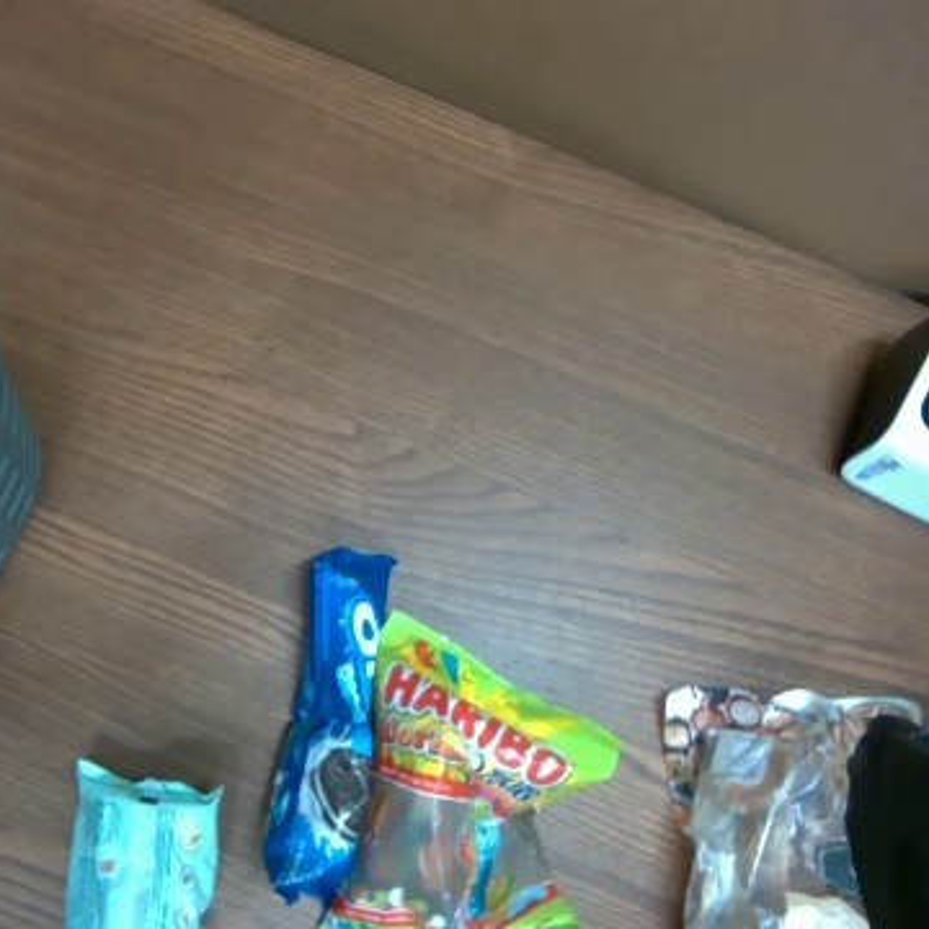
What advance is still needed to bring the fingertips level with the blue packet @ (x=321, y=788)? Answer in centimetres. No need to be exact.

25 centimetres.

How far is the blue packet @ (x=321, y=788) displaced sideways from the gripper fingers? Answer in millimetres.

Left 40 millimetres.

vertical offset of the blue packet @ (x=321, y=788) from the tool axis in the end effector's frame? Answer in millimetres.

Down 273 millimetres.

